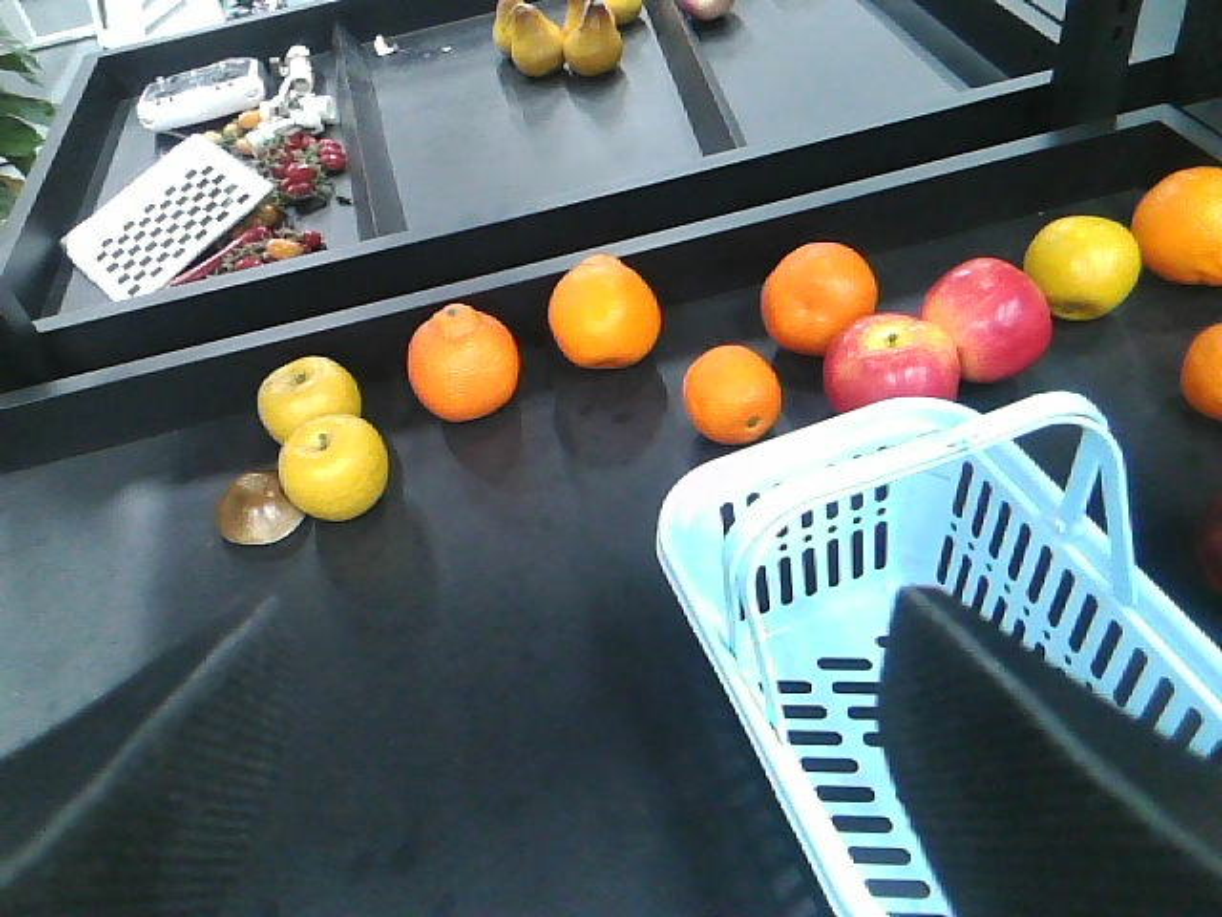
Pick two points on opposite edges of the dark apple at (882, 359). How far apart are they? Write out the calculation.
Physical size: about 8.9 cm
Edges: (824, 367), (955, 351)
Size in pixels = sqrt((955 - 824)^2 + (367 - 351)^2) = 132 px
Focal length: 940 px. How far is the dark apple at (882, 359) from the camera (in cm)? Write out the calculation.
Depth = focal length * physical size / size in pixels = 940 * 8.9 / 132 = 63.4 cm
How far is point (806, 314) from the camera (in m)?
0.739
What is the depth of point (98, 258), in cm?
104.7
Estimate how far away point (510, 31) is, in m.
1.223
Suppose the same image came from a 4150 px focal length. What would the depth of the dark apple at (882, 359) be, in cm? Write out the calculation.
Depth = focal length * physical size / size in pixels = 4150 * 8.9 / 132 = 279.8 cm
